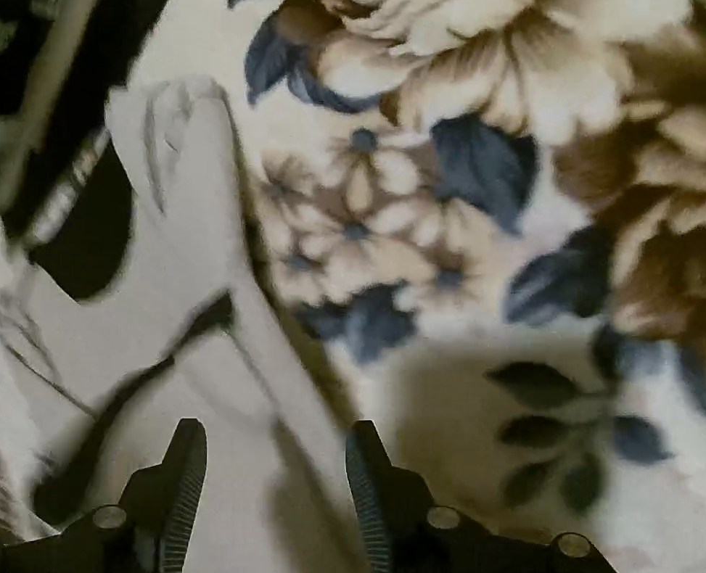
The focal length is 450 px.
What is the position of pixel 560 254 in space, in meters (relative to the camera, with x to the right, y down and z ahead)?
(0.080, -0.013, 0.157)

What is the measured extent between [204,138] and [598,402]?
0.24 meters

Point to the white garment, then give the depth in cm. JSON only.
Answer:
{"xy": [199, 289], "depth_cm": 24.3}

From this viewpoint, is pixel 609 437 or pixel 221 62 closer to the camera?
pixel 609 437

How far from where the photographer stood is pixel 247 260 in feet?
0.74

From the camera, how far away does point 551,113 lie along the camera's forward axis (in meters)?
0.15

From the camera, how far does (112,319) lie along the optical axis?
287mm

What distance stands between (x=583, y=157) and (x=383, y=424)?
0.464 feet

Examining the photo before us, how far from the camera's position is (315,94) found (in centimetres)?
20.3

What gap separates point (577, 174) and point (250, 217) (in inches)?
6.23

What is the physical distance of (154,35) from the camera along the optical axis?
10.21 inches

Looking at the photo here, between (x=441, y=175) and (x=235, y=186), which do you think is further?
(x=235, y=186)

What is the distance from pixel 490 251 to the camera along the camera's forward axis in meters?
0.17

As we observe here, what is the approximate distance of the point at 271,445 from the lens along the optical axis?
222mm

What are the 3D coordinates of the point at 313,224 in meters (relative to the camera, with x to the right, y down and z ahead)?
(-0.018, -0.029, 0.208)

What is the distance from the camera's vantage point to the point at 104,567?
0.05 m

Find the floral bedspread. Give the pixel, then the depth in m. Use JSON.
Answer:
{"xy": [496, 43], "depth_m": 0.161}

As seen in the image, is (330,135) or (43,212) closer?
(330,135)

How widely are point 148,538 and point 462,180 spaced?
163 millimetres
